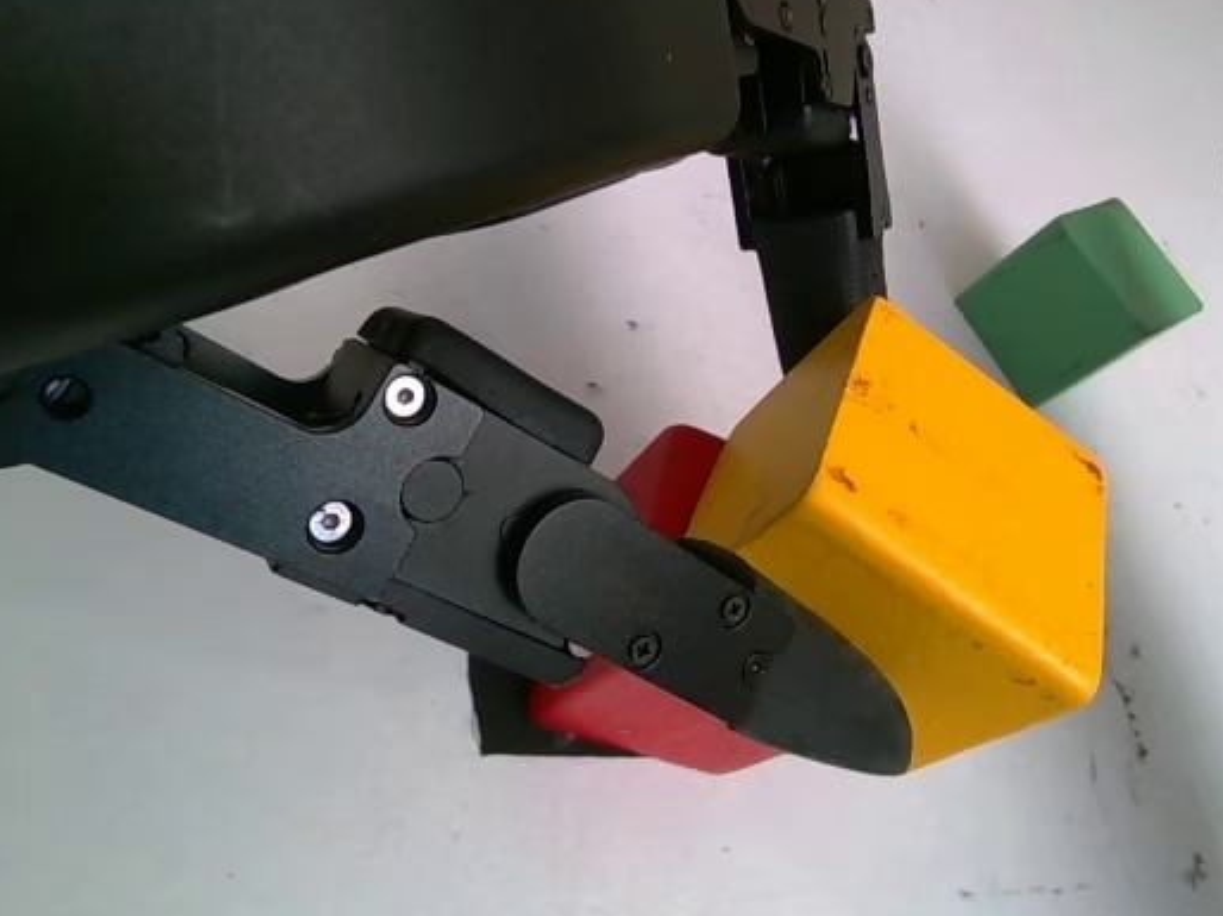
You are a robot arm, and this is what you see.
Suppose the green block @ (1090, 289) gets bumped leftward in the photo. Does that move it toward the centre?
yes

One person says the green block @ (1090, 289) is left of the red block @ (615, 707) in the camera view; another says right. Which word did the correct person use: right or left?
right

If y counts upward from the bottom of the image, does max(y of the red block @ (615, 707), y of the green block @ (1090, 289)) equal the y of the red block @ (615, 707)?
no

